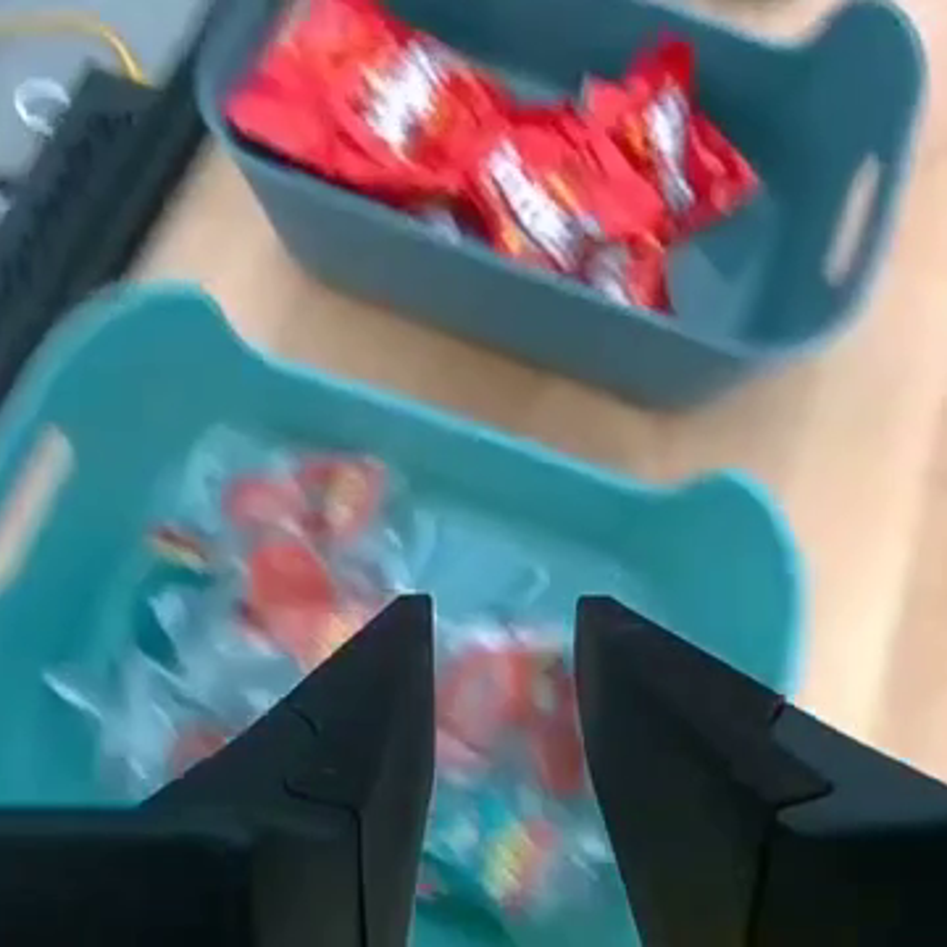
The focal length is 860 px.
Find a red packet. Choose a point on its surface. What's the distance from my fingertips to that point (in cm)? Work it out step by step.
Where the fingertips would meet: pixel (522, 630), depth: about 11.0 cm
Red packet: pixel (637, 109), depth: about 30.3 cm
Ahead = object depth - fingertip depth = 30.3 - 11.0 = 19.3 cm
Right of the fingertips: about 5.9 cm
Down from the fingertips: about -15.2 cm
Distance = sqrt(ahead^2 + right^2 + down^2) = sqrt(19.3^2 + 5.9^2 + (-15.2)^2) = 25.3 cm
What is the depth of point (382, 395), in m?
0.251
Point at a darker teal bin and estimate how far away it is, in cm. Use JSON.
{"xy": [814, 103], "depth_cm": 29.6}
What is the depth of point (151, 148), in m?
0.317
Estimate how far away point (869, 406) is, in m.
0.313
